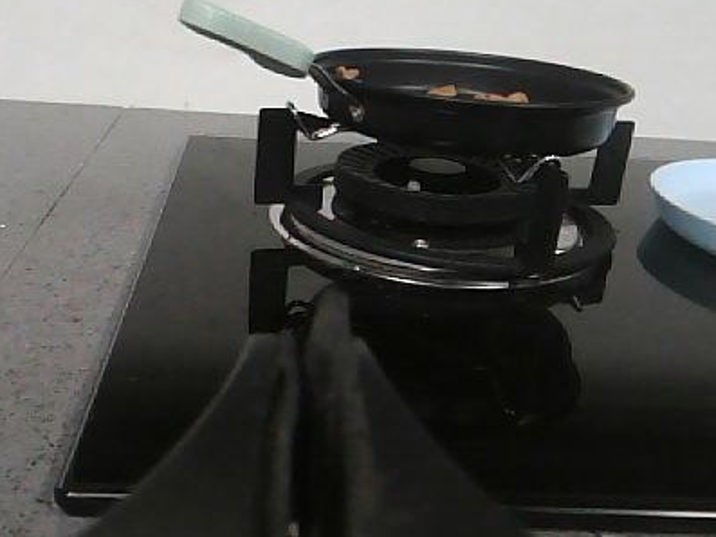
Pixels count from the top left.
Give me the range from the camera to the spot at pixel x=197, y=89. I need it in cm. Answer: The depth is 71.5 centimetres.
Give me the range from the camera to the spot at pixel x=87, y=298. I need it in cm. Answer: The depth is 37.7 centimetres.
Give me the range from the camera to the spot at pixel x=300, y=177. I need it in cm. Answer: The depth is 47.4 centimetres.
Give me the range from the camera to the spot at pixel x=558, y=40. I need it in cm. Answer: The depth is 73.0 centimetres.
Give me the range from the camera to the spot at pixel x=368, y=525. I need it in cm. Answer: The depth is 7.7 centimetres.
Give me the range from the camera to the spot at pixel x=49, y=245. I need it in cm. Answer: The depth is 42.8 centimetres.
